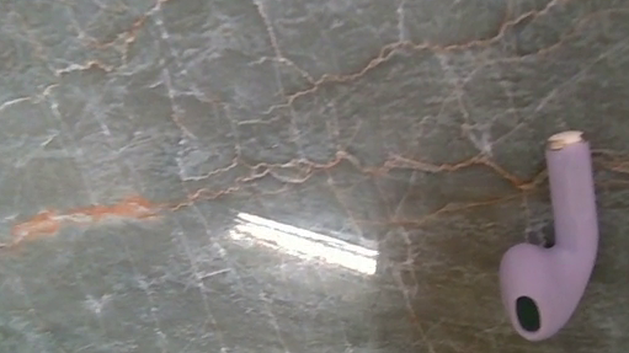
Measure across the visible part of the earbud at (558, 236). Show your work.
Physical span ≈ 3.0 cm
Opposite edges: (520, 333), (590, 155)
Apparent span = √((590 - 520)² + (333 - 155)²) = 191 px
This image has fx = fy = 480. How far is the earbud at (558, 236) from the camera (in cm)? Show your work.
Distance = focal length × physical span / apparent span = 480 × 3.0 / 191 = 7.5 cm
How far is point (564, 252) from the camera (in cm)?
7.8
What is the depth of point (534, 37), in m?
0.072
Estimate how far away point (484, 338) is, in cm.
9.5
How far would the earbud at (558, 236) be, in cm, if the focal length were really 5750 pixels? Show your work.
Distance = focal length × physical span / apparent span = 5750 × 3.0 / 191 = 90.3 cm
